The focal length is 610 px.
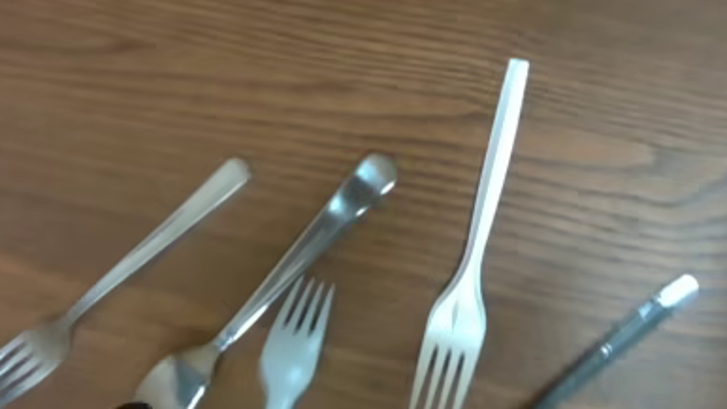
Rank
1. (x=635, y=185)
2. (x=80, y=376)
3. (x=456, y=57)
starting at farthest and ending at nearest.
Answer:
(x=80, y=376) > (x=456, y=57) > (x=635, y=185)

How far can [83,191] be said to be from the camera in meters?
0.327

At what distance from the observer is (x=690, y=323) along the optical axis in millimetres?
254

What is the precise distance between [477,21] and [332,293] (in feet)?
0.478

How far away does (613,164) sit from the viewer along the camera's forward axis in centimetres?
26.8

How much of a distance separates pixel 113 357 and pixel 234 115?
0.428 ft

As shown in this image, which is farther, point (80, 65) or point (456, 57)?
point (80, 65)

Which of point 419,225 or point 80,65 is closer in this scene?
point 419,225

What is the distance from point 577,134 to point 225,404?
208 mm

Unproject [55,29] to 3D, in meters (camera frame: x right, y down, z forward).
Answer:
(-0.154, -0.089, 0.339)

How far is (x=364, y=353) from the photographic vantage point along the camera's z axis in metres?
0.287

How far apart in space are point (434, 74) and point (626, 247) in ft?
0.396

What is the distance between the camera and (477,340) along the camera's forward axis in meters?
0.274

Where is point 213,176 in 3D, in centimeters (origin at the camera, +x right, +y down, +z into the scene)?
(-7.1, -1.3, 31.1)

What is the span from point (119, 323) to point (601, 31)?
0.270 metres

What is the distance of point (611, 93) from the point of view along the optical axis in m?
0.271

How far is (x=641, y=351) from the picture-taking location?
25.7 centimetres

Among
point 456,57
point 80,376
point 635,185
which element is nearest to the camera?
point 635,185

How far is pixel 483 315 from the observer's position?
0.899 ft

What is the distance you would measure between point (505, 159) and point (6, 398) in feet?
0.885

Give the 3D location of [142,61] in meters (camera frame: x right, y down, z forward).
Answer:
(-0.108, -0.071, 0.326)

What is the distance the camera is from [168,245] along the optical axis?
0.314m

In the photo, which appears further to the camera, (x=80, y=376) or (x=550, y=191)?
(x=80, y=376)
